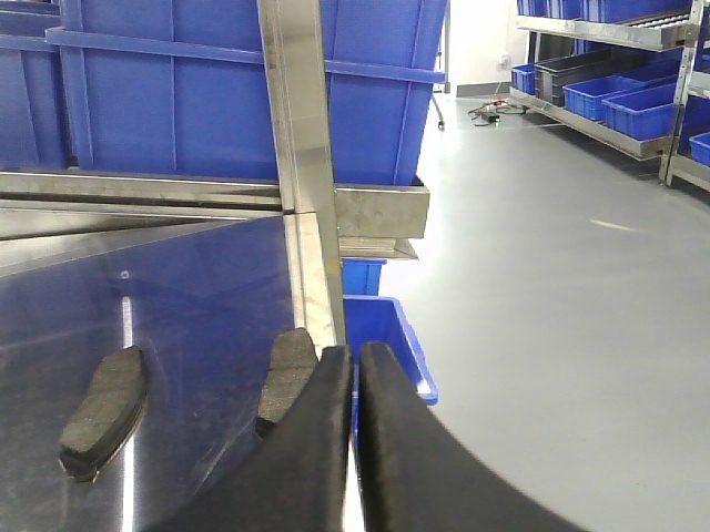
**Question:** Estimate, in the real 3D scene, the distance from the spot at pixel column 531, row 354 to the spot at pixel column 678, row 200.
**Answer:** That's roughly 155.5 cm.

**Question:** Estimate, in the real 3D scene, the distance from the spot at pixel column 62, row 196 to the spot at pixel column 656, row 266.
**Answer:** That's roughly 212.0 cm.

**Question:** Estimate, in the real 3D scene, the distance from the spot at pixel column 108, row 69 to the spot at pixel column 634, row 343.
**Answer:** That's roughly 165.4 cm.

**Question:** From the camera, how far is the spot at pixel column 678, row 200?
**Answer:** It's about 270.0 cm away.

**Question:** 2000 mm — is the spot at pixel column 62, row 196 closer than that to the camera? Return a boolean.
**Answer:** true

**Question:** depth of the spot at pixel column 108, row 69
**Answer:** 65.5 cm.

